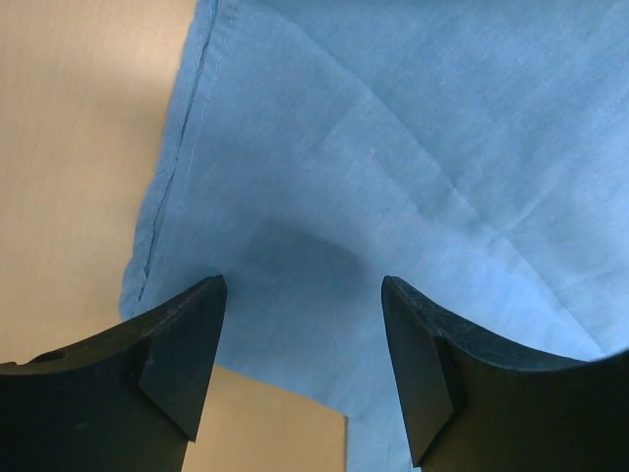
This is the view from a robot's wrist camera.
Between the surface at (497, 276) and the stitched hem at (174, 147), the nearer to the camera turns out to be the stitched hem at (174, 147).
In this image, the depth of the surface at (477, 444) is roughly 3 inches.
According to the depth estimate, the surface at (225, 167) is 5 inches from the camera.
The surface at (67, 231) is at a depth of 5 inches.
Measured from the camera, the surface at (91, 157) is 5 inches away.
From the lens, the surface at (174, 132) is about 5 inches away.
